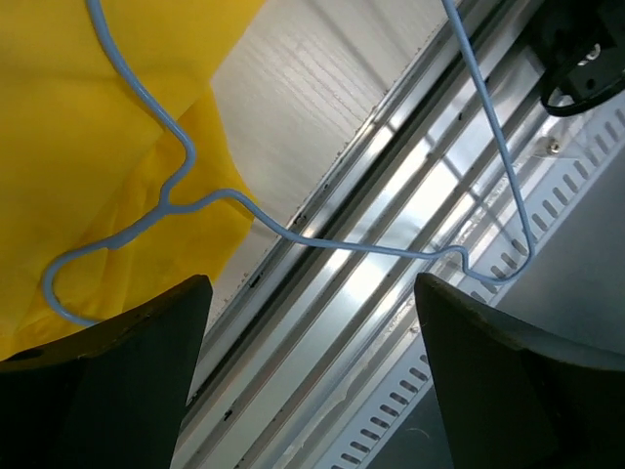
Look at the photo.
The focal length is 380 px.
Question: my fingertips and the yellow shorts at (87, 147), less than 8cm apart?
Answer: No

